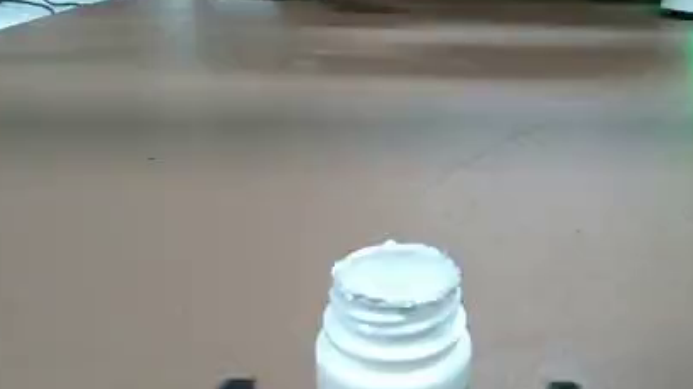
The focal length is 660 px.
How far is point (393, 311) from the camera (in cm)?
12.8
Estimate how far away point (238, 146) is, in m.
0.386
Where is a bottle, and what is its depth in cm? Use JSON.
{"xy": [393, 347], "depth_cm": 12.9}
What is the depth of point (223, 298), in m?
0.232
